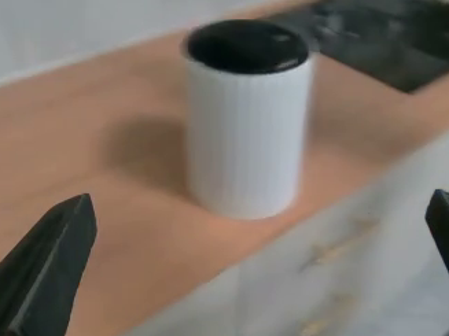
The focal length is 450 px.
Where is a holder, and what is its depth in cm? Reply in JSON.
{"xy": [249, 113], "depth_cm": 46.6}
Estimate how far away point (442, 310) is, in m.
1.435
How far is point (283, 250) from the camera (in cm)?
62.9
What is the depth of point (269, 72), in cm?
44.6
